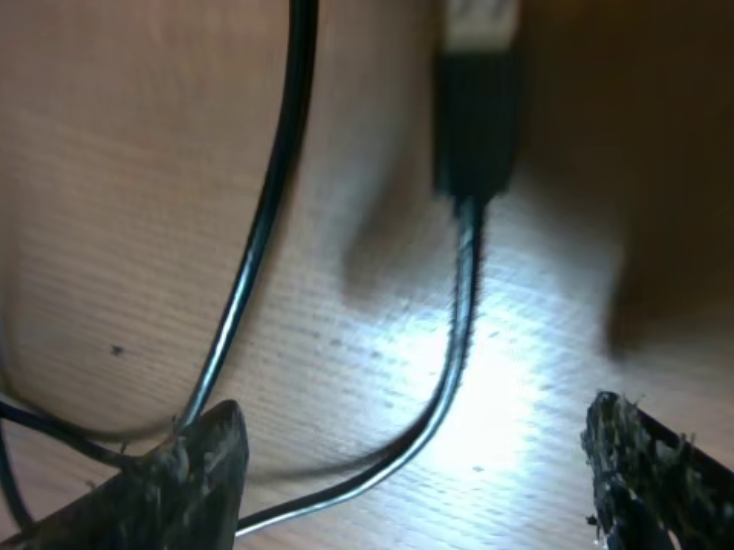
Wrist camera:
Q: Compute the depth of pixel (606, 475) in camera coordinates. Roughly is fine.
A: 9 centimetres.
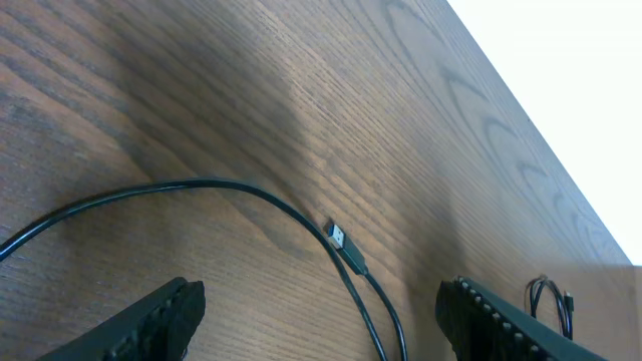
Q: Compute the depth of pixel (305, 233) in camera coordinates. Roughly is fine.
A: 21 centimetres.
